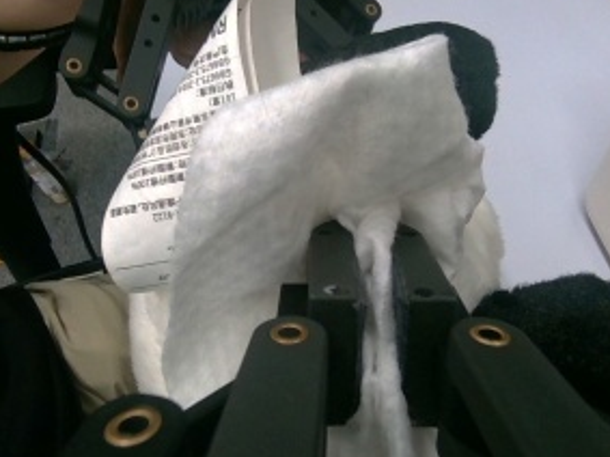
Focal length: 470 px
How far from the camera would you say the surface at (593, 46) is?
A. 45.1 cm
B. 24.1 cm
A
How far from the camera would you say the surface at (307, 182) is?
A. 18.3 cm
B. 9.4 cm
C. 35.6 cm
B
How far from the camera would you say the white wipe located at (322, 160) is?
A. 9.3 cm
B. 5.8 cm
A
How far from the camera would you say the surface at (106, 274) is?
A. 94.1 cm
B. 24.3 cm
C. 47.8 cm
C
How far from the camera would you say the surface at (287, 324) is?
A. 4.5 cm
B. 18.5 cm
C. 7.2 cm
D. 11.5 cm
C
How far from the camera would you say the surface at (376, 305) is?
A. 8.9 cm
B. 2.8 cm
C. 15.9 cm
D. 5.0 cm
A
